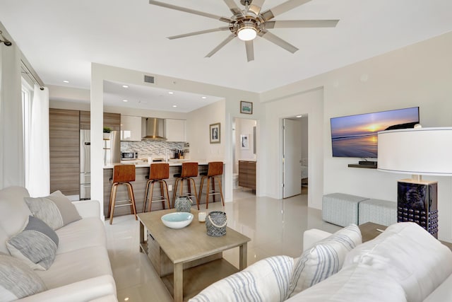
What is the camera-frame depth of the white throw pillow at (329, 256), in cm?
80.3
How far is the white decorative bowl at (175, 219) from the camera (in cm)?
218.4
